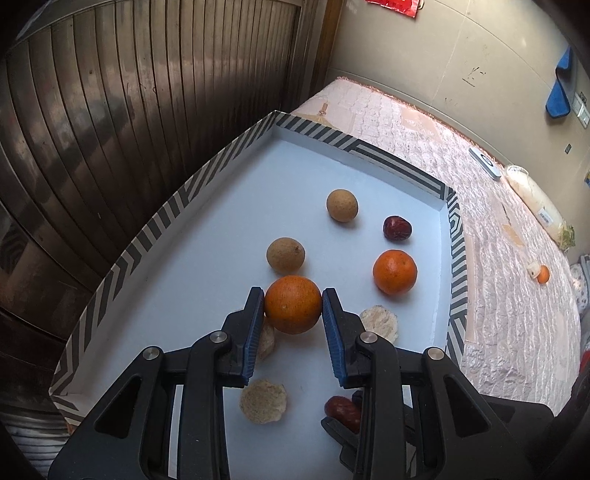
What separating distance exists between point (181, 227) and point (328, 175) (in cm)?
14.8

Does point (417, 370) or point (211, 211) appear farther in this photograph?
point (211, 211)

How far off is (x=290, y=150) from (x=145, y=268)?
0.617 feet

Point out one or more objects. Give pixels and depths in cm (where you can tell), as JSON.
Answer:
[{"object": "pink quilted cover", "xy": [497, 295]}, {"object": "white bag", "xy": [534, 199]}, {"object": "slatted metal shutter", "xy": [129, 110], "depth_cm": 15.9}, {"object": "red date", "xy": [396, 229], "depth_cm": 17.9}, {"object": "orange", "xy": [292, 309], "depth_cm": 10.7}, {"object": "white tray", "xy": [177, 206], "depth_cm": 14.5}]

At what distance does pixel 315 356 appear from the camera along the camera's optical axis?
13.0 cm

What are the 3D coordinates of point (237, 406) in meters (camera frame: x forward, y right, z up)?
(0.106, -0.032, -0.098)

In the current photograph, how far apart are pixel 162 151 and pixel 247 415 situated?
0.292m

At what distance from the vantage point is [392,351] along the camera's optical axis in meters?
0.068

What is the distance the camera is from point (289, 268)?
0.144 meters

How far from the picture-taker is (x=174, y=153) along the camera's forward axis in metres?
0.266

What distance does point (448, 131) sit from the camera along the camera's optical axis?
1.375ft

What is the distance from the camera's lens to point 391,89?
1.916 feet

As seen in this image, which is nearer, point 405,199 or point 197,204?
point 197,204

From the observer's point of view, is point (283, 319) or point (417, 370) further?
point (283, 319)

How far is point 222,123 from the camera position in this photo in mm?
344

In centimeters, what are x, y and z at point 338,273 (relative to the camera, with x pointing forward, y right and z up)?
(16.5, 3.4, -2.4)

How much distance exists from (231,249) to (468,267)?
0.238m

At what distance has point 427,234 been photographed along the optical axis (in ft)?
0.664
